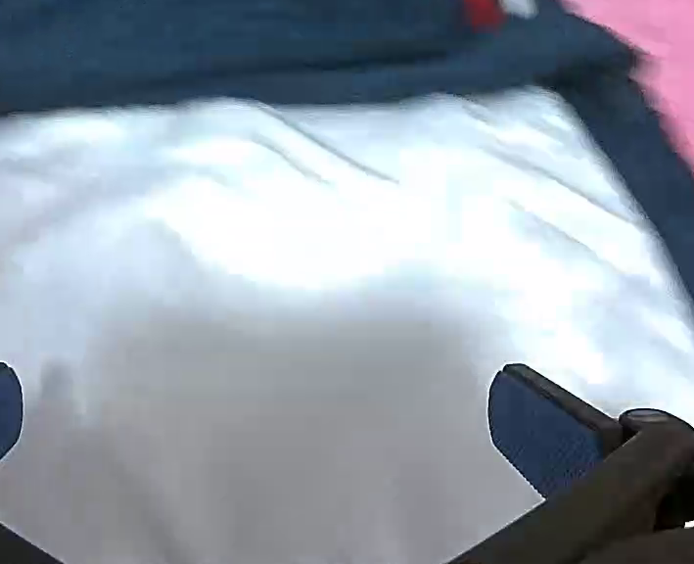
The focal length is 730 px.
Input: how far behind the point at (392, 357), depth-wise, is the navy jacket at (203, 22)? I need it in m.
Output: 0.164 meters
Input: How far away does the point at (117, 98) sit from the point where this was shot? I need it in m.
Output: 0.301 meters
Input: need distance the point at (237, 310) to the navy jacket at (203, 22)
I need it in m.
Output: 0.215 meters
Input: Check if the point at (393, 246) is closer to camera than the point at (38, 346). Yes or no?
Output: no
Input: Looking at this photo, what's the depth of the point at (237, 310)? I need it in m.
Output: 0.202 meters
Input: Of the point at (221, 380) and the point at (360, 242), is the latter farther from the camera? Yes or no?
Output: yes
